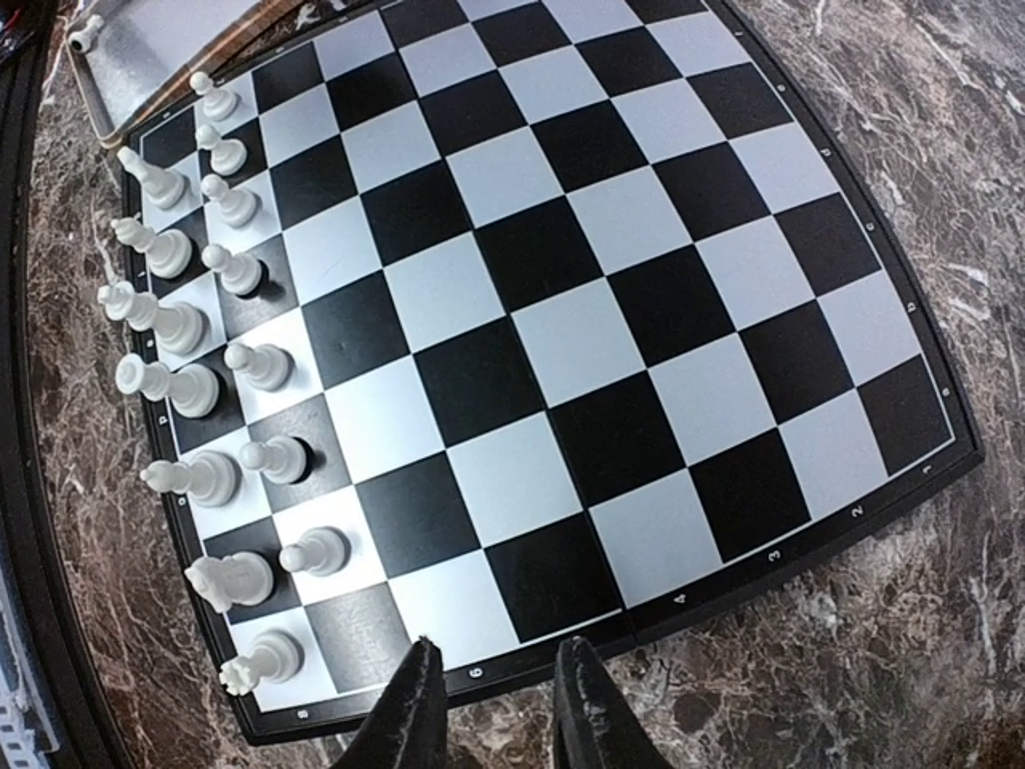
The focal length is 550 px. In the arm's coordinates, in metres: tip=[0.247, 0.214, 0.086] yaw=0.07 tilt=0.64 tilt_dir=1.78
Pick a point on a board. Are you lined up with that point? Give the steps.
Board: at (566, 340)
Spot straight below the gripper: (521, 600)
Offset right in the picture ≈ 0.014 m
Offset up in the picture ≈ 0.077 m
Picture right, in the arm's axes = (cos(yaw), sin(yaw)) = (cos(0.07), sin(0.07)) = (0.998, 0.070)
Picture up, in the arm's axes = (-sin(yaw), cos(yaw)) = (-0.070, 0.998)
Move = offset right × picture right + offset up × picture up = 0.014 × (0.998, 0.070) + 0.077 × (-0.070, 0.998) = (0.009, 0.078) m
New position = tip + move = (0.247, 0.214) + (0.009, 0.078) = (0.256, 0.292) m
Distance to move = √(0.009² + 0.078²) = 0.079 m
Lined up (within 0.02 m)? 0.079 ≥ 0.02, so no
